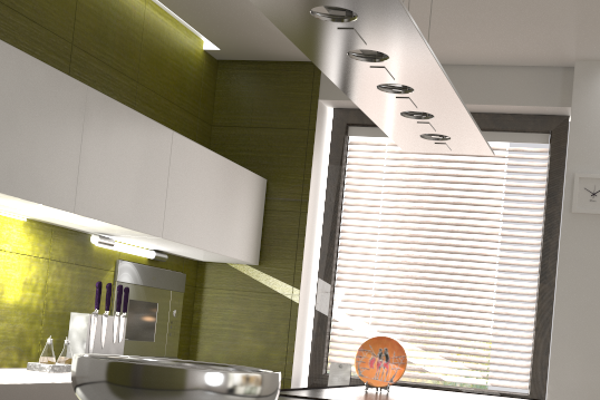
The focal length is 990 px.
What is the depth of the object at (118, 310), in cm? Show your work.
Endpoints: (120, 284), (116, 343)
Actual size ~ 23.7 cm
Apparent size = sqrt((120 - 116)**2 + (343 - 284)**2) = 59 px
Depth = focal length * actual size / apparent size = 990 * 23.7 / 59 = 397.7 cm
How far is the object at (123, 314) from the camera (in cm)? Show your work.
Endpoints: (124, 285), (119, 343)
Actual size ~ 23.6 cm
Apparent size = sqrt((124 - 119)**2 + (343 - 285)**2) = 58 px
Depth = focal length * actual size / apparent size = 990 * 23.6 / 58 = 402.8 cm
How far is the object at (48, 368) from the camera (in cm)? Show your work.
Endpoints: (26, 366), (71, 368)
Actual size ~ 16.0 cm
Apparent size = sqrt((71 - 26)**2 + (368 - 366)**2) = 45 px
Depth = focal length * actual size / apparent size = 990 * 16.0 / 45 = 352.0 cm
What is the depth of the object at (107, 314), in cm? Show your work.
Endpoints: (109, 282), (103, 346)
Actual size ~ 24.9 cm
Apparent size = sqrt((109 - 103)**2 + (346 - 282)**2) = 64 px
Depth = focal length * actual size / apparent size = 990 * 24.9 / 64 = 385.2 cm
